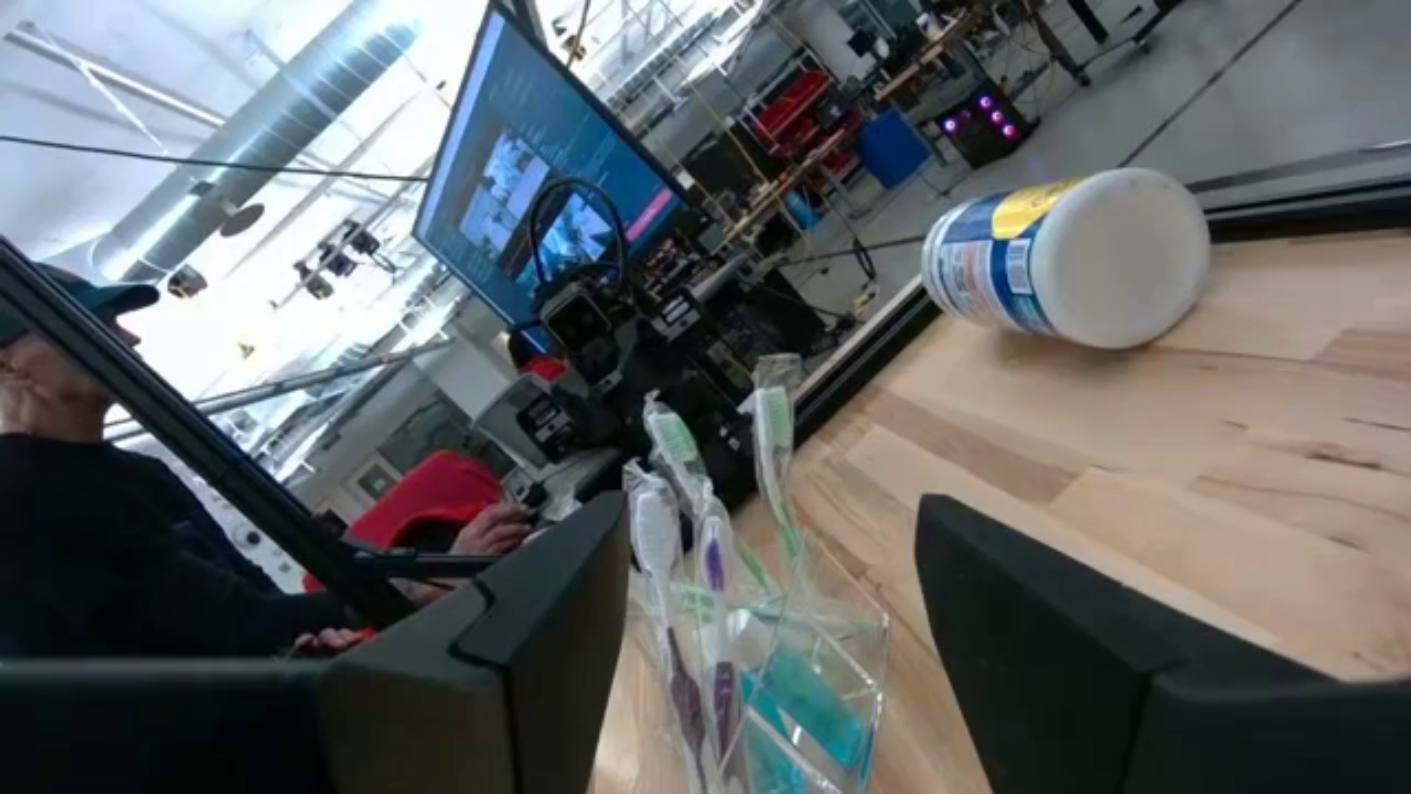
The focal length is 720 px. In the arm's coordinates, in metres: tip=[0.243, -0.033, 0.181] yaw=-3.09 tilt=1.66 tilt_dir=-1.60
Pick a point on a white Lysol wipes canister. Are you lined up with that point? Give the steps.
White Lysol wipes canister: pixel (1070, 261)
Going straight down, the gripper lands: below the image
Offset right in the image ≈ 0.168 m
Offset up in the image ≈ 0.335 m
Image right, in the arm's axes = (cos(yaw), sin(yaw)) = (cos(-3.09), sin(-3.09)) = (-0.999, -0.052)
Image up, in the arm's axes = (-sin(yaw), cos(yaw)) = (0.052, -0.999)
Move = offset right × image right + offset up × image up = 0.168 × (-0.999, -0.052) + 0.335 × (0.052, -0.999) = (-0.150, -0.343) m
Target = tip + move = (0.243, -0.033) + (-0.150, -0.343) = (0.093, -0.376) m
Length of the move = √((-0.150)² + (-0.343)²) = 0.374 m
Lined up (within 0.02 m)? 0.374 ≥ 0.02, so no
